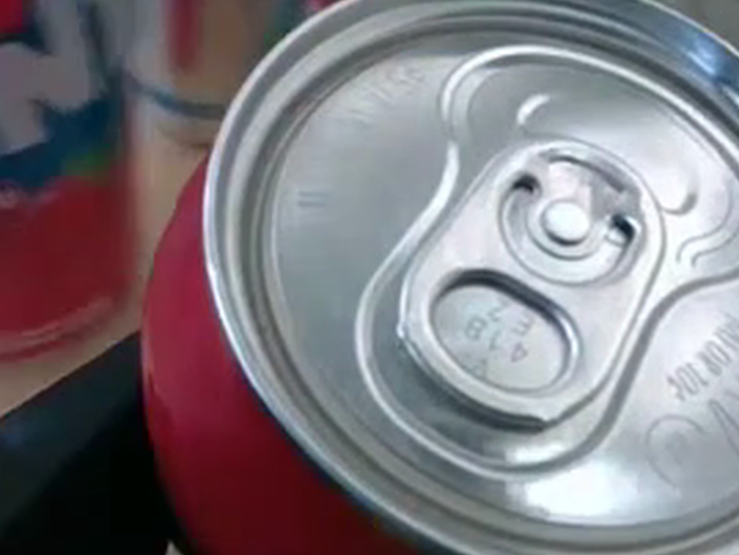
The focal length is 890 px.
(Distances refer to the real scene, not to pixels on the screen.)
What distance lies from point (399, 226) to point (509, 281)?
11 mm

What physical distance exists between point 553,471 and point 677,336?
17 millimetres

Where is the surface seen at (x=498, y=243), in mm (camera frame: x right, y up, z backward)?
(11, 3, -77)

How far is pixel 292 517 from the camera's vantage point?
0.08m

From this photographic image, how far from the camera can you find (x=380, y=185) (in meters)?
0.08

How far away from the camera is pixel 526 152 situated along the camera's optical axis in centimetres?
8.2

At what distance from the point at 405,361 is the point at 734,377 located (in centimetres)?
2.9

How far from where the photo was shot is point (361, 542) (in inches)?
2.89

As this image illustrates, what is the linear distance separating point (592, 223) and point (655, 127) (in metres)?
0.01

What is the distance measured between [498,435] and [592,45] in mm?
42

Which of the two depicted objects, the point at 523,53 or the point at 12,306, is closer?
the point at 523,53

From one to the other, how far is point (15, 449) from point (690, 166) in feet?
0.21

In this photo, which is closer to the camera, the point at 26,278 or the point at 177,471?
the point at 177,471

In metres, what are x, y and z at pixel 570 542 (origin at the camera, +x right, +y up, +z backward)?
(0.015, -0.020, -0.069)

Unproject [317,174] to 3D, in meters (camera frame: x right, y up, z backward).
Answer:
(-0.005, 0.009, -0.080)

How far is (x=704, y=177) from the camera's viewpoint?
8.4 cm

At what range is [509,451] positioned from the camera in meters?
0.07

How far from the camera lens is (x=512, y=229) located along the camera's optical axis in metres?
0.08

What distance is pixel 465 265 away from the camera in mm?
76

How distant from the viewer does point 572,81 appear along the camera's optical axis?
8.7 cm

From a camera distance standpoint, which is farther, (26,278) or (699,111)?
(26,278)
